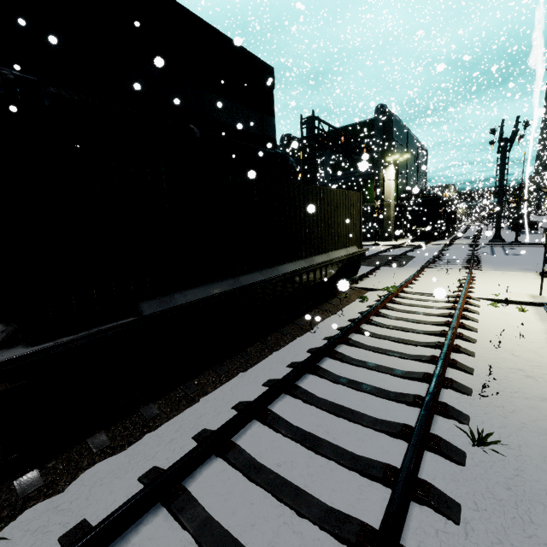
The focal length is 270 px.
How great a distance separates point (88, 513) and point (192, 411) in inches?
69.6

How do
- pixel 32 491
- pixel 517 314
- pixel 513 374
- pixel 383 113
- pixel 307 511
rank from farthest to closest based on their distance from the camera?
pixel 383 113, pixel 517 314, pixel 513 374, pixel 32 491, pixel 307 511

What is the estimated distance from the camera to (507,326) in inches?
281

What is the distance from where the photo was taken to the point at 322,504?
277 cm

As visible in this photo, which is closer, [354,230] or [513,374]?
[513,374]

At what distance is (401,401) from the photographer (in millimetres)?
4238

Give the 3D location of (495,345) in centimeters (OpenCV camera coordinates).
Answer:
(496, 162, 612)

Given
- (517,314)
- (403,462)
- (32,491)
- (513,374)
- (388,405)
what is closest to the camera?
(403,462)

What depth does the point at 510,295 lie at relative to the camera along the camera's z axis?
9.29 metres

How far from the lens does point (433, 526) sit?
254 centimetres

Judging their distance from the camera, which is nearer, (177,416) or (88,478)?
(88,478)

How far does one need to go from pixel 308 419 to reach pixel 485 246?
2757 centimetres

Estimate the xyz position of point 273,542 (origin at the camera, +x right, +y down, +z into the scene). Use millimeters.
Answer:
(4, 2469, 2512)

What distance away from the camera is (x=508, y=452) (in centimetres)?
338

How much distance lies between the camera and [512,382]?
189 inches

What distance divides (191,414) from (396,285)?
32.8 feet

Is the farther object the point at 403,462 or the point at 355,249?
the point at 355,249

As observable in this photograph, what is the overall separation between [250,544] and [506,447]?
3.29 m

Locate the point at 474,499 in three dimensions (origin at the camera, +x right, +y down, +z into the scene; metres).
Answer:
(2.05, 2.30, 2.79)

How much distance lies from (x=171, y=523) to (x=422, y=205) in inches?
1397

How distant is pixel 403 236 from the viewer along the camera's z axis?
39.8 metres

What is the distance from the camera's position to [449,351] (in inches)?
219

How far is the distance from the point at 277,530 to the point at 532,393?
4618mm
